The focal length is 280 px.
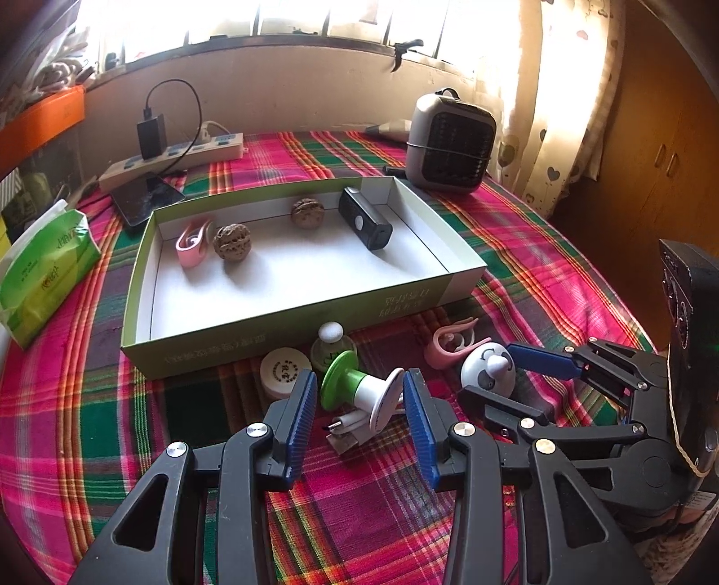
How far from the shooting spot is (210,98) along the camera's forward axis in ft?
1.198

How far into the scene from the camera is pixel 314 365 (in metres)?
0.148

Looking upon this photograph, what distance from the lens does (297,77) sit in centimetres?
40.3

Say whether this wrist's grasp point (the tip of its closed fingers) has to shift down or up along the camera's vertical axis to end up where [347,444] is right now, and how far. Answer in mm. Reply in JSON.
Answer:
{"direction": "down", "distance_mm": 34}

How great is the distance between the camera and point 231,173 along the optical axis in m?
0.300

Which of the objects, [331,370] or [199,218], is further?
[199,218]

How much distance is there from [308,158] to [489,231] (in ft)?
0.906

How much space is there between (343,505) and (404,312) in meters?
0.126

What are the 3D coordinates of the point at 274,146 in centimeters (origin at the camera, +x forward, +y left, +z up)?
(39.6, 14.3, 26.8)

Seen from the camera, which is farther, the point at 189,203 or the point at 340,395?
the point at 189,203

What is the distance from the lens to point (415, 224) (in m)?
0.255

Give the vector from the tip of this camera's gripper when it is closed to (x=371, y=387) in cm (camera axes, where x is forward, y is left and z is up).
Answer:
(-0.6, -0.6, -0.3)

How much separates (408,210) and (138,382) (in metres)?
0.268

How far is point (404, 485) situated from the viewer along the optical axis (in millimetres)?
118

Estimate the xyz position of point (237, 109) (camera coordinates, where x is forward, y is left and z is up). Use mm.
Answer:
(405, 241, 388)

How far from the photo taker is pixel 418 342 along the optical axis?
0.180 m

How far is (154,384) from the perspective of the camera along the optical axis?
0.128 metres

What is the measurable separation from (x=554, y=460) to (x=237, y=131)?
631 millimetres

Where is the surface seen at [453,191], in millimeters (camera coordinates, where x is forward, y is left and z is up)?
(343, -130, 158)

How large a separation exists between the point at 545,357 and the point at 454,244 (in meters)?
0.115

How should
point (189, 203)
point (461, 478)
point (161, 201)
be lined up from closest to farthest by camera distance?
point (461, 478) < point (189, 203) < point (161, 201)

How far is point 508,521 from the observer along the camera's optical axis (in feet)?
0.340

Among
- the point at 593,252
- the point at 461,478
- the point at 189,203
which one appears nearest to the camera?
the point at 461,478

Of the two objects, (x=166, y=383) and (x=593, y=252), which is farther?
(x=593, y=252)

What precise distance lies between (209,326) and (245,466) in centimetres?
7.9

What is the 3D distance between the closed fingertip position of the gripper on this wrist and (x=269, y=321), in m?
0.053

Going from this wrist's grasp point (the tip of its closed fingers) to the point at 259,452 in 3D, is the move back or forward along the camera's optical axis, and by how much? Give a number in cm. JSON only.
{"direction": "back", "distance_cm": 6.0}
